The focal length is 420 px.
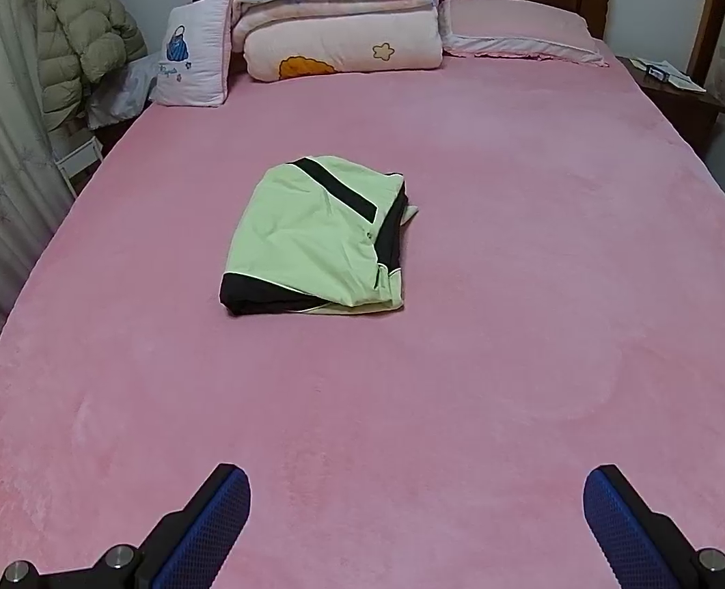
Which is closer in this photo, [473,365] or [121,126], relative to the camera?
[473,365]

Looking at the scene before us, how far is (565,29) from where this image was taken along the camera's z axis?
1279 millimetres

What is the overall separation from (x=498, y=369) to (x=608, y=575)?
293mm

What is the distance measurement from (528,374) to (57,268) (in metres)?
1.00

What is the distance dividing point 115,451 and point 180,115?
1.07 m

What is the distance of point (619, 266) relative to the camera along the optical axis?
604 mm

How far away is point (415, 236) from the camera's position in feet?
2.27

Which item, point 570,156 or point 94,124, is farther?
point 94,124

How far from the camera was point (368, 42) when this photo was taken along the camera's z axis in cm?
118.6

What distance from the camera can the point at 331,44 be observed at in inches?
46.99

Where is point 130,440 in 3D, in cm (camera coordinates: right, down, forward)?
(-34.2, 19.4, 51.6)

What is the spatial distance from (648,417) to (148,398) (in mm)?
699

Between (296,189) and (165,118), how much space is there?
818 mm

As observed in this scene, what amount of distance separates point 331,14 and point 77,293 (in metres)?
1.07

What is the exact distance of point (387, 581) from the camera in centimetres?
36.1

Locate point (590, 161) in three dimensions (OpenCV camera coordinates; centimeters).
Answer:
(49.3, -31.4, 80.9)

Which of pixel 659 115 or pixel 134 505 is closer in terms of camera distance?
pixel 134 505

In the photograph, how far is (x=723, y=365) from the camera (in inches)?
18.02

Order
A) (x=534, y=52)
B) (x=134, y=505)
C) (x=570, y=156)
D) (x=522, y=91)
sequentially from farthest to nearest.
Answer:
(x=534, y=52)
(x=522, y=91)
(x=570, y=156)
(x=134, y=505)

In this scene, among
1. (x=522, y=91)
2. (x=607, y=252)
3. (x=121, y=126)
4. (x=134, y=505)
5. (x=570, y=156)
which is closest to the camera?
(x=134, y=505)

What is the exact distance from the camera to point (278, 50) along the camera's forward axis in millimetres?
1203

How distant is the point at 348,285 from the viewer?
60.5 cm

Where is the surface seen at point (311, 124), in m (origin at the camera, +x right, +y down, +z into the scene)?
(-0.136, -0.429, 0.998)
